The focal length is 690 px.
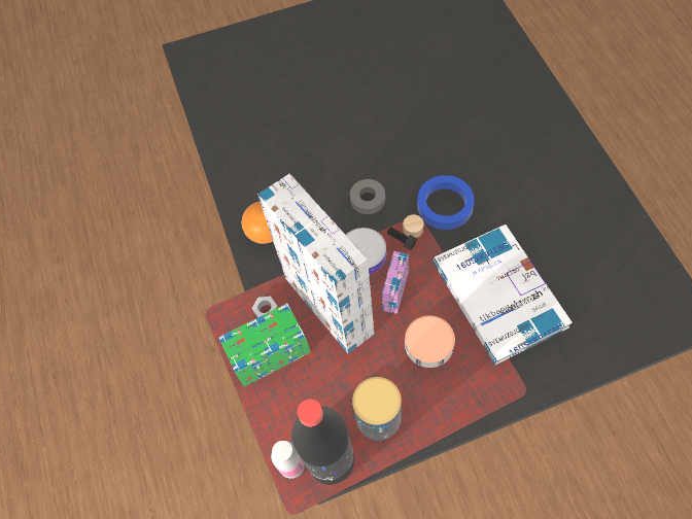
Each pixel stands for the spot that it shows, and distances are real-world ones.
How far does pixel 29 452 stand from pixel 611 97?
7.670 feet

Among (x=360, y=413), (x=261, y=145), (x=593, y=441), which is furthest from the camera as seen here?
(x=593, y=441)

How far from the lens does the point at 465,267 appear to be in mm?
1233

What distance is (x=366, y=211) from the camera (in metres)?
1.31

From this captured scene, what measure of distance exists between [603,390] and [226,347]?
4.518ft

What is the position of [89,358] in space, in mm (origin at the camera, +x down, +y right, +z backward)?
(315, -812, -2237)

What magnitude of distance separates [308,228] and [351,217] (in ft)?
1.14

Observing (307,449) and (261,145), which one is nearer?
(307,449)

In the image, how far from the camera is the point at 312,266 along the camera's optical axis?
39.28 inches

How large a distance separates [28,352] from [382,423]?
64.15 inches

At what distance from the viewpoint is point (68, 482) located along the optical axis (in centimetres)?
206.2

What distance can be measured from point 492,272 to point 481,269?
0.02 m

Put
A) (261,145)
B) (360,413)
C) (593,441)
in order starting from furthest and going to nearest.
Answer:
1. (593,441)
2. (261,145)
3. (360,413)

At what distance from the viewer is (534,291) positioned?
3.940 feet

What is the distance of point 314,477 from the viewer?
1079mm

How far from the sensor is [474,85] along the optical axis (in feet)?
4.77

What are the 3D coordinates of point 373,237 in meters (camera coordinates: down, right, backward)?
(-0.040, 0.050, -1.259)

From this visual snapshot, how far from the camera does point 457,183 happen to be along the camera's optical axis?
1314 millimetres

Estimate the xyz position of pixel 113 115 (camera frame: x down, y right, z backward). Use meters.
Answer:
(-0.549, -0.885, -2.691)

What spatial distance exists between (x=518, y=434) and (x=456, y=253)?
994 mm

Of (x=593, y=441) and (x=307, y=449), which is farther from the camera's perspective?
(x=593, y=441)

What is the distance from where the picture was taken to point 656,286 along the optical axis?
1213 millimetres
